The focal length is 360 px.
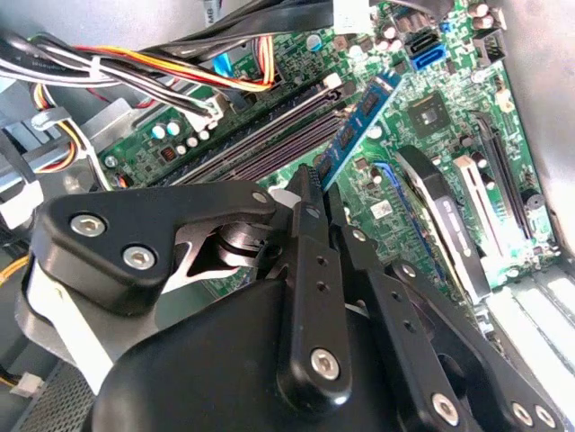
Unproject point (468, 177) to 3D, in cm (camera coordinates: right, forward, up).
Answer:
(11.4, 22.2, 2.2)

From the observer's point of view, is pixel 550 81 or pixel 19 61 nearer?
pixel 19 61

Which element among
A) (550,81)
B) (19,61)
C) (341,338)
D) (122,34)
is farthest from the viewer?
(122,34)

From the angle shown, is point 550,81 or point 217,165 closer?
point 550,81

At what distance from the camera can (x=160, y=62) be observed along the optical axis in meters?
0.16

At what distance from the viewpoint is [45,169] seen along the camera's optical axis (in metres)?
0.20

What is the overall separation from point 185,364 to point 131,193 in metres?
0.05

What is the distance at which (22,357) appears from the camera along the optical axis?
23.6 centimetres

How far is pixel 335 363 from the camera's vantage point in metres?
0.07

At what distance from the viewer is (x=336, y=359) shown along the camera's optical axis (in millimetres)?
68

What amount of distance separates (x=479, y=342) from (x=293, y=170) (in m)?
0.16

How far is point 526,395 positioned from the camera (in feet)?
0.28

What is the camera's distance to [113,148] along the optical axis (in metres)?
0.23

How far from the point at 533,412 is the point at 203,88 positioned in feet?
0.69

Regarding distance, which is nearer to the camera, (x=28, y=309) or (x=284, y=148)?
(x=28, y=309)

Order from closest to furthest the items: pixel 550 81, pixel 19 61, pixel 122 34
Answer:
pixel 19 61, pixel 550 81, pixel 122 34

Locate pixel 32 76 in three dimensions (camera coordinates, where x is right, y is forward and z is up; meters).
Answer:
(-0.109, 0.151, 0.059)

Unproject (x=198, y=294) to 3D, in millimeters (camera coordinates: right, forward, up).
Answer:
(-69, 280, -64)

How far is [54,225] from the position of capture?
0.228ft

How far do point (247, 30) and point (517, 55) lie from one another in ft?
0.49

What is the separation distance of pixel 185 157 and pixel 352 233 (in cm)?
14.3

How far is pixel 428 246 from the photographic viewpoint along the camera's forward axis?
0.25 m
